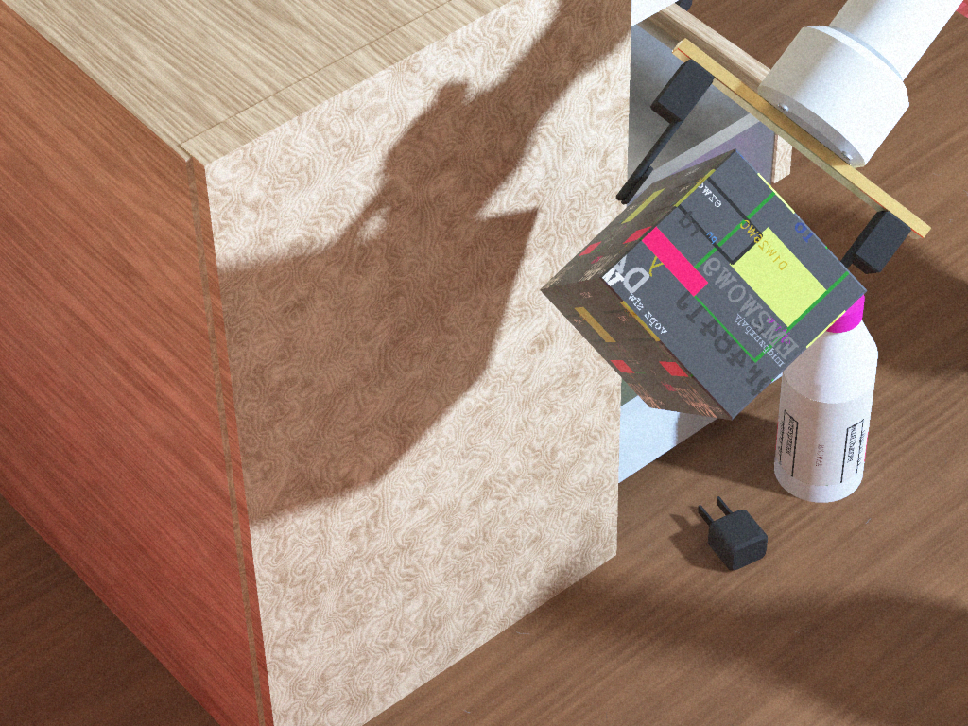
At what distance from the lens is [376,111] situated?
3.839 ft

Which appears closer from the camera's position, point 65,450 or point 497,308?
point 497,308

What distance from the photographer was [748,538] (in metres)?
1.516

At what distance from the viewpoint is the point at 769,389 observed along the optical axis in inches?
64.00

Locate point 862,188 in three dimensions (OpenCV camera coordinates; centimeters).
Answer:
(16.3, -7.5, 115.4)

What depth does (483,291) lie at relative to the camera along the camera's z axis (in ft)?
4.269

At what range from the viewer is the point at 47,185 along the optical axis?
4.149 ft

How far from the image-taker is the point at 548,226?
130.7 centimetres

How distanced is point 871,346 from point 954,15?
45.4 centimetres

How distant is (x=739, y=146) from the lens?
4.705 ft

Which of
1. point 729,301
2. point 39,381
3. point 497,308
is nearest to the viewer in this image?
point 729,301

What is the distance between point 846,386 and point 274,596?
361 mm

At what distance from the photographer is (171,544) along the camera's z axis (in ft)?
4.512

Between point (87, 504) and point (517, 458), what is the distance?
0.239 m

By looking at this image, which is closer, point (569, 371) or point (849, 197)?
point (569, 371)

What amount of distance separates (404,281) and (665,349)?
23.5 cm

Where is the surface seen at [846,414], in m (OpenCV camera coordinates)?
(0.204, 0.029, 1.510)
